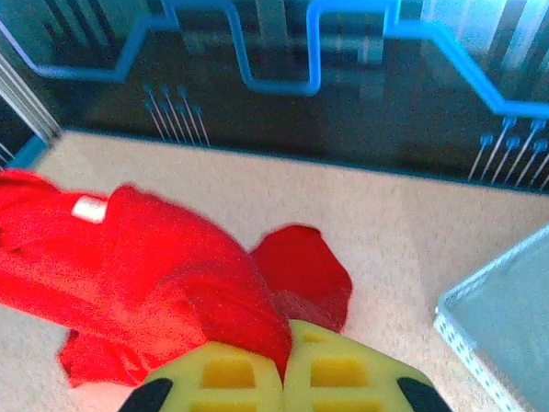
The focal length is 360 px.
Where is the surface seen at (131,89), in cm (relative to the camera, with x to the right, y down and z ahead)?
(-27.6, -22.5, 69.5)

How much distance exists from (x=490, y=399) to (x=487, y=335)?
0.249 ft

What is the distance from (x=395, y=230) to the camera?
57.2 cm

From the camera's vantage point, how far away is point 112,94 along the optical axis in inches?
28.45

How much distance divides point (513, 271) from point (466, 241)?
0.073 metres

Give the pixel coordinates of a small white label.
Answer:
(90, 208)

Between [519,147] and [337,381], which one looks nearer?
[337,381]

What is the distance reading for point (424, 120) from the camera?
0.553 metres

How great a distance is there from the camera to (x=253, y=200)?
64.6 cm

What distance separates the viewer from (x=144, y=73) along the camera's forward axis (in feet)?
2.130

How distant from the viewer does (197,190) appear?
0.677 meters

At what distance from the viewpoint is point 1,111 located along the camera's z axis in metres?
0.772

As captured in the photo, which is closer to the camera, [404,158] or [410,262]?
[410,262]

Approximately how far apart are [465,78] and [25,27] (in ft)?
2.435

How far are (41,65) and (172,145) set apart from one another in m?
0.297

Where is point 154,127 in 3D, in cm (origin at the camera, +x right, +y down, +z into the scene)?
(-25.4, -16.7, 76.5)

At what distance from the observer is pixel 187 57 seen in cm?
59.2

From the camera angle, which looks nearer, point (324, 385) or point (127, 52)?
point (324, 385)
